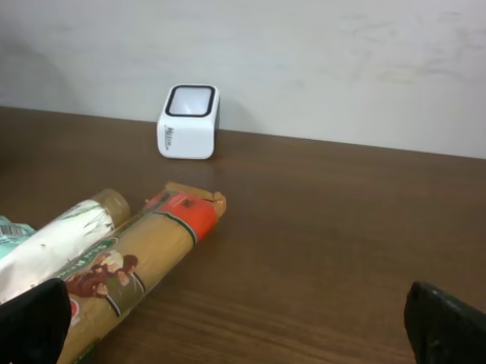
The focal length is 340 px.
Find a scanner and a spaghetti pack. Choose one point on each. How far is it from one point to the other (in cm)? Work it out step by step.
Scanner: at (188, 123), depth ≈ 55.5 cm
Spaghetti pack: at (145, 253), depth ≈ 31.6 cm
Gap across the image ≈ 15.5 cm
Depth gap = 55.5 - 31.6 = 23.9 cm
Total distance = sqrt(gap across the image^2 + depth gap^2) = sqrt(15.5^2 + 23.9^2) = 28.5 cm
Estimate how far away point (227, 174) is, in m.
0.530
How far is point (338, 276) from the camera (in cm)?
34.4
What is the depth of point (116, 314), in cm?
27.4
